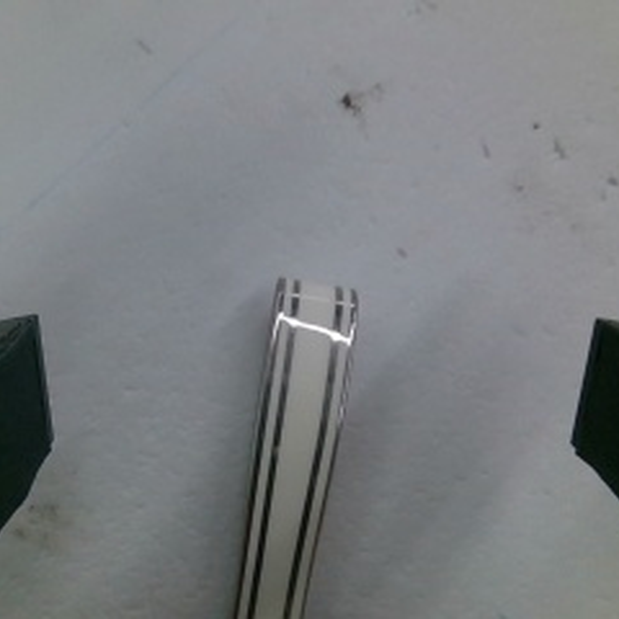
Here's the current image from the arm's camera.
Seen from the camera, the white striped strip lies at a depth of 0.119 meters.
